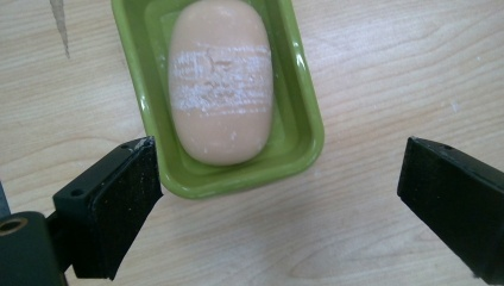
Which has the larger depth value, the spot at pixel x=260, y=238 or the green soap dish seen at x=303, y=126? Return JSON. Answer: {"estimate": "spot at pixel x=260, y=238"}
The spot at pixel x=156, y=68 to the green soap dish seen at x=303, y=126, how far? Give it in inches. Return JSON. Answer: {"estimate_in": 3.8}
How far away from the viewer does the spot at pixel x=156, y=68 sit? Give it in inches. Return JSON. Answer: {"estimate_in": 6.2}
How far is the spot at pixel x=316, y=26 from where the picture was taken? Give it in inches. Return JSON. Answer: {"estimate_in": 6.7}
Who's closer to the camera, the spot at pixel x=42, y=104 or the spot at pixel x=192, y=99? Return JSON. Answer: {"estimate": "spot at pixel x=192, y=99"}
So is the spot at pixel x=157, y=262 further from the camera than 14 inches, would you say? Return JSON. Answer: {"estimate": false}
